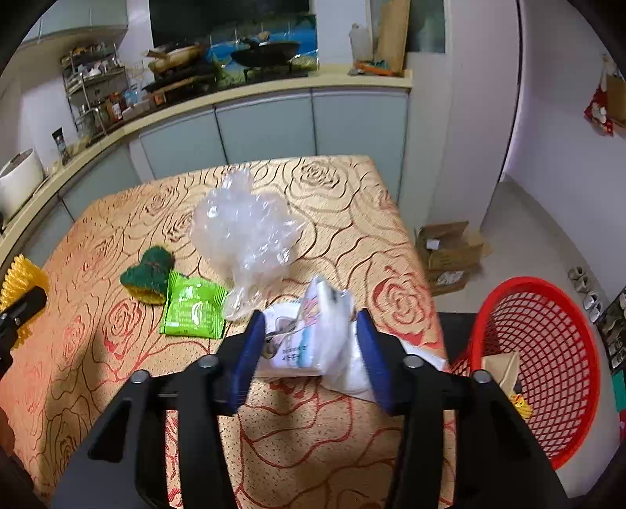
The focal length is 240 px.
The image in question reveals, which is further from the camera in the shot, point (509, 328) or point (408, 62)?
point (408, 62)

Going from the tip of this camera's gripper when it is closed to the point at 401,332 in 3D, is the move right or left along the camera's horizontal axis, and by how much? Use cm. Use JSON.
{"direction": "right", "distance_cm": 6.4}

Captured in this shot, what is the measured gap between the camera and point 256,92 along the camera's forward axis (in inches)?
27.67

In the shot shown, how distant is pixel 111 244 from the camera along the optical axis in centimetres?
26.6

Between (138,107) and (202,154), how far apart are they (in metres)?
0.575

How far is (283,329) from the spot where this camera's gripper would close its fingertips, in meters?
0.019

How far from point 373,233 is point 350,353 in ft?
0.468

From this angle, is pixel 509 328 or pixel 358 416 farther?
pixel 509 328

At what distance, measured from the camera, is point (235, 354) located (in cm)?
8.3

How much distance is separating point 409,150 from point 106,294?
1037 mm

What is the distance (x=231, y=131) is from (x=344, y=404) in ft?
3.055

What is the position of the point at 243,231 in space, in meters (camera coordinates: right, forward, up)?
(-0.048, 0.169, 0.018)

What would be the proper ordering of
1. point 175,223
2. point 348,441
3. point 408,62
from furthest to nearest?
1. point 408,62
2. point 175,223
3. point 348,441

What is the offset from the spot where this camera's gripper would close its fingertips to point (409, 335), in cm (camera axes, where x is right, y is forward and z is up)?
(7.0, 2.8, -2.0)

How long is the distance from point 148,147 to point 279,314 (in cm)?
103.1

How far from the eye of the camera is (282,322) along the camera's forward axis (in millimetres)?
141

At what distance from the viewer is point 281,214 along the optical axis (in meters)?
0.179

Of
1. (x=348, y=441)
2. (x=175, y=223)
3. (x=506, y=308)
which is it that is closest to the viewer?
(x=348, y=441)

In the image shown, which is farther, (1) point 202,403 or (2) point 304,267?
(2) point 304,267

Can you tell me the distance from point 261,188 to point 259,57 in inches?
33.20

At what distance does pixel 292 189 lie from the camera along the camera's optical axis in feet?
1.004

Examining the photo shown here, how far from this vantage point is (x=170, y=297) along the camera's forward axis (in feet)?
0.596

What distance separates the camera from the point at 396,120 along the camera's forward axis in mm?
805

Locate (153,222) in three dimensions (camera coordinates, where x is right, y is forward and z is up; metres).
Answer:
(-0.224, 0.288, 0.050)

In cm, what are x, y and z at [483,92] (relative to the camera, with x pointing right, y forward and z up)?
(54.1, 47.1, 51.4)

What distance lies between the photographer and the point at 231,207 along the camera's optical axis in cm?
16.5

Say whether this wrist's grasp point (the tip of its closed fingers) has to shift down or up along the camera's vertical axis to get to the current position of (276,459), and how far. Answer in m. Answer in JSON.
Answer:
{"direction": "down", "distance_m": 0.085}
